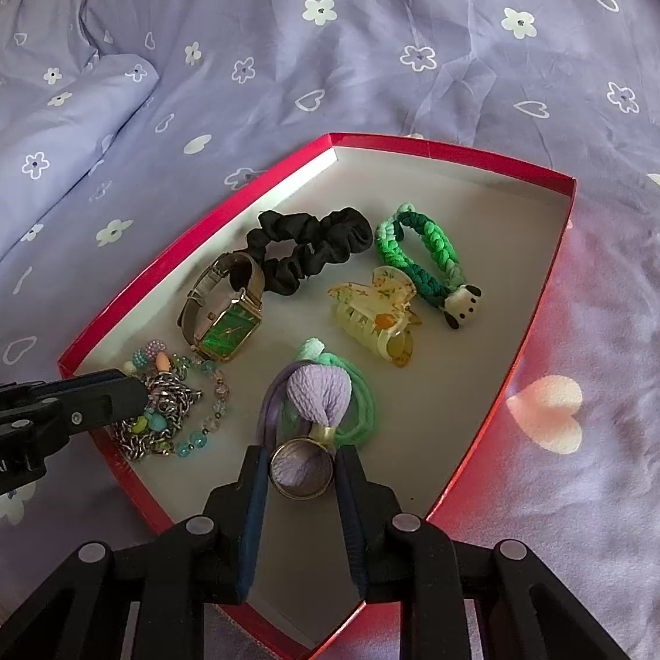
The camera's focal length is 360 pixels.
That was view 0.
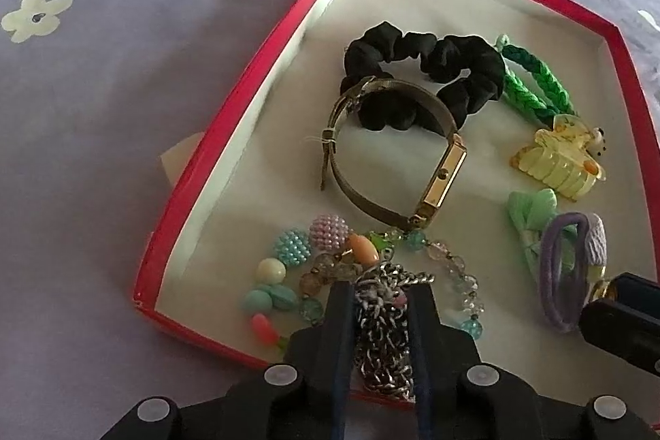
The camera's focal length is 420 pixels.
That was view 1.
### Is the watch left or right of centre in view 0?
Left

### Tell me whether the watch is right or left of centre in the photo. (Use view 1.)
Right

